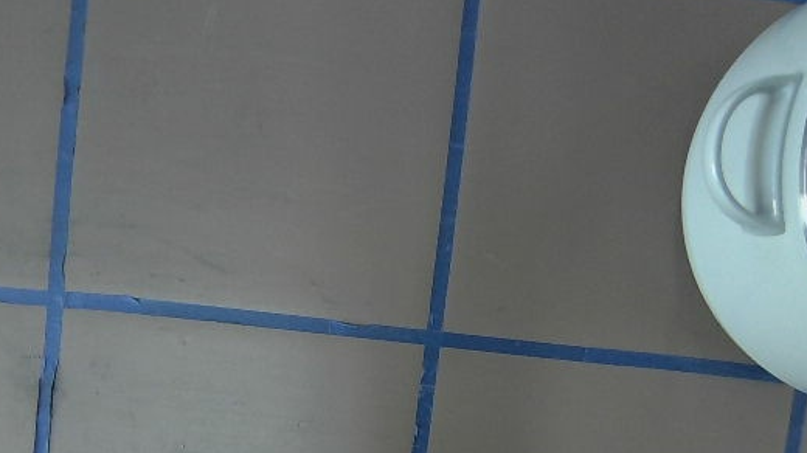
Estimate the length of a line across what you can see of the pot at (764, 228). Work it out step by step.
Real size ≈ 18.2 cm
Edges: (764, 33), (764, 366)
Size in pixels = 366 - 33 = 333 px
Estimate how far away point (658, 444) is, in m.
0.46
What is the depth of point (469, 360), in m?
0.46
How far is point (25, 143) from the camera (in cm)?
44.5
